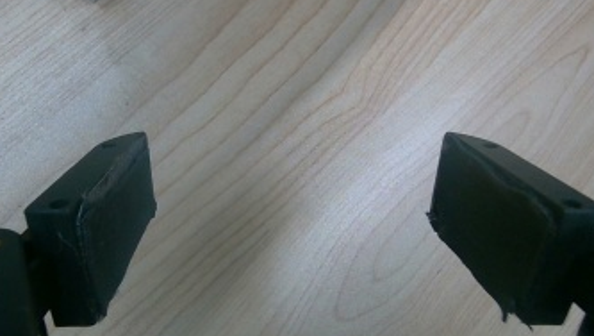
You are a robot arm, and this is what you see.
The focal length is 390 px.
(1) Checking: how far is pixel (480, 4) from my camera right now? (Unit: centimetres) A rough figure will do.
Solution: 18
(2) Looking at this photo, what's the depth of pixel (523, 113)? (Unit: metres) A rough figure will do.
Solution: 0.18
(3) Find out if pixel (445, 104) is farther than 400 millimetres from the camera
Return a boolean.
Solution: false
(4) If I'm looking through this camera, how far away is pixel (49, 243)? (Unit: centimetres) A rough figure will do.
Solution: 6
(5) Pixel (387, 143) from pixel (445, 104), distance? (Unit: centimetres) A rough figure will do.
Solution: 3
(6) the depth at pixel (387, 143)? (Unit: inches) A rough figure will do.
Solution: 7
